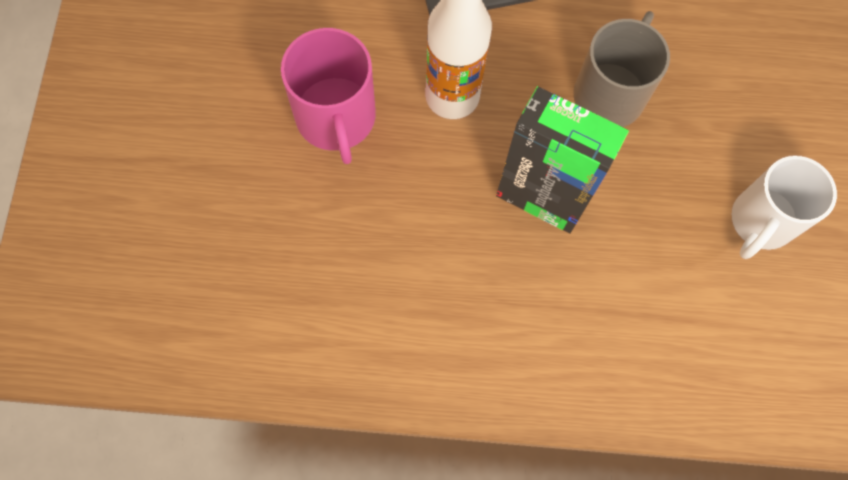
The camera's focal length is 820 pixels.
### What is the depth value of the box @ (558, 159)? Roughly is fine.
720 millimetres

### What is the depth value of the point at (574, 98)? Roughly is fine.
902 millimetres

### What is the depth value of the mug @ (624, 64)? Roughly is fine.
907 millimetres

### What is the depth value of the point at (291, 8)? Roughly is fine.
934 millimetres

